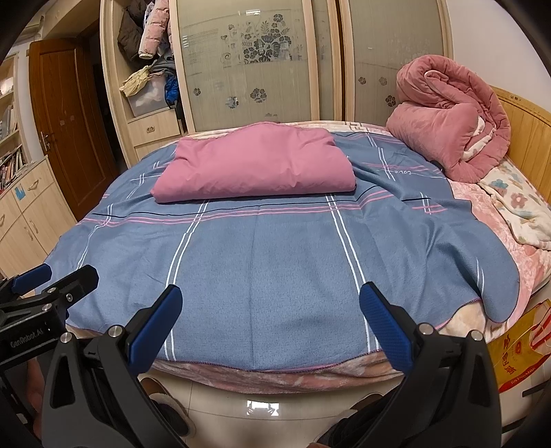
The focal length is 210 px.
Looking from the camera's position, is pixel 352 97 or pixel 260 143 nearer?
pixel 260 143

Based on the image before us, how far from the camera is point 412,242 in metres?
0.34

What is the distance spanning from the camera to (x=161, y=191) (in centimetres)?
50.2

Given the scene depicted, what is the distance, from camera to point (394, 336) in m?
0.07

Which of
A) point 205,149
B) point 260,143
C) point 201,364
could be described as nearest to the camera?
point 201,364

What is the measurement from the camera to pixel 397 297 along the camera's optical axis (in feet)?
0.90

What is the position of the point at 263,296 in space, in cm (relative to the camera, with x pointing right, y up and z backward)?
(-1.4, -11.0, -30.9)

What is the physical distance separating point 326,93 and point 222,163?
0.95 meters

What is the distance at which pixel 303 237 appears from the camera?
15.57 inches

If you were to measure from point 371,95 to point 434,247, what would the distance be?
3.719 feet

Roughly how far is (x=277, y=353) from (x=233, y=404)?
50.2 cm

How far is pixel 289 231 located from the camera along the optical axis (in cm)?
41.2

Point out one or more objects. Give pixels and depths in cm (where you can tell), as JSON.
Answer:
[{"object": "folded pink cloth", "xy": [255, 165], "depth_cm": 49.6}, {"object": "rolled pink quilt", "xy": [448, 121]}, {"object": "wooden headboard", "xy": [527, 138]}, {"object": "large blue cloth", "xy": [269, 262], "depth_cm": 35.6}, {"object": "yellow bag", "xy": [517, 352]}]

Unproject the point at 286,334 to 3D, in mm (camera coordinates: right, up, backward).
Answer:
(20, -154, -270)

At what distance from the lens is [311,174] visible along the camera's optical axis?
48.7cm

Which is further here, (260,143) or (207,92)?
(207,92)

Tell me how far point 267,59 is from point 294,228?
106.8 cm

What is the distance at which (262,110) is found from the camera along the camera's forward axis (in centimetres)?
113.4
